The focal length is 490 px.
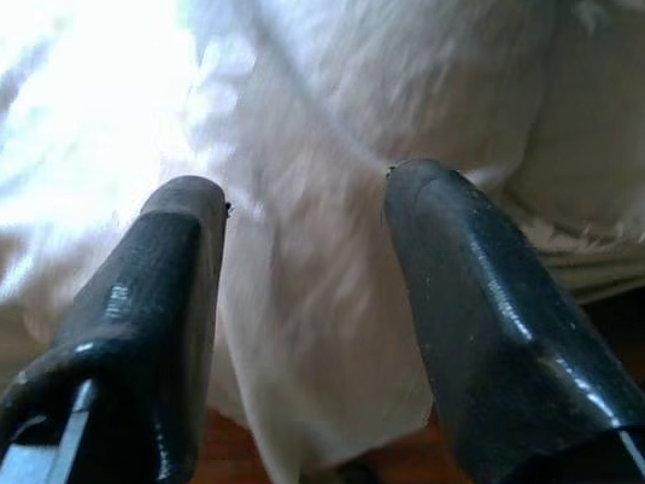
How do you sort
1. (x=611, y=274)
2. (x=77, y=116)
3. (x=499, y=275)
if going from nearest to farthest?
(x=499, y=275), (x=77, y=116), (x=611, y=274)

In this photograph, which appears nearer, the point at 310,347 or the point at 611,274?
the point at 310,347

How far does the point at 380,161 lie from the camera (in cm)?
17.1

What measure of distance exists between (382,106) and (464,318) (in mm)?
127

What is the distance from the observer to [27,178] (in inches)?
7.96

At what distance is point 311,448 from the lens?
0.595 ft

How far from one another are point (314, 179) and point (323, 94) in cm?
3.3

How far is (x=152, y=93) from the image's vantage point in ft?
0.63

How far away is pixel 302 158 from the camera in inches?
6.52

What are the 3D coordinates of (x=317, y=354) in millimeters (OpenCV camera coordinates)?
(-2, 38, 164)

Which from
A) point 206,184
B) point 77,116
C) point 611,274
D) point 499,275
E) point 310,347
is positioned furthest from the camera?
point 611,274

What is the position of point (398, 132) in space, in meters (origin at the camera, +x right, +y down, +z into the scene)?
(0.027, -0.040, 0.177)

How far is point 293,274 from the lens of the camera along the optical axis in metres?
0.16

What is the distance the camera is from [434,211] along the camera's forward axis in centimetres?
7.5

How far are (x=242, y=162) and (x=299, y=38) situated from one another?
0.186 feet

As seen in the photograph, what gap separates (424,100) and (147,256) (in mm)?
146

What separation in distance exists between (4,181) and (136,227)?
0.577 ft

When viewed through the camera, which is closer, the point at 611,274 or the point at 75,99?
the point at 75,99

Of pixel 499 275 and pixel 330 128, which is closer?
pixel 499 275

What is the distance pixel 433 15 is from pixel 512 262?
0.517 feet

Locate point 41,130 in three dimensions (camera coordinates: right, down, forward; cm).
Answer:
(-12.2, -4.8, 20.8)

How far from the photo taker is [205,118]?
17.6cm

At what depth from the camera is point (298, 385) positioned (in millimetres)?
165
